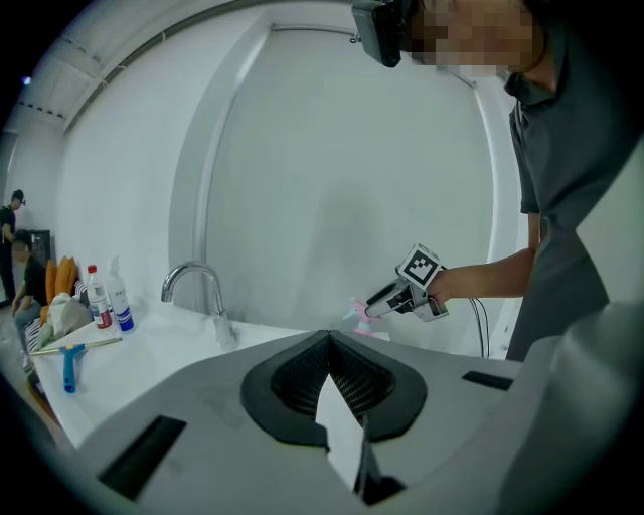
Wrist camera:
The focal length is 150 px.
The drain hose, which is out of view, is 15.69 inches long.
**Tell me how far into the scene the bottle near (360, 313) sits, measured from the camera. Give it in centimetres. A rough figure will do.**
38 cm

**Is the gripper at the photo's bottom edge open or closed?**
It looks closed

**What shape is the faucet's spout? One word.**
Curved

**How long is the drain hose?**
15.69 inches

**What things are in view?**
Faucet, bottles, squeegee-like tool, gripper, people

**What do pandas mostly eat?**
Bamboo

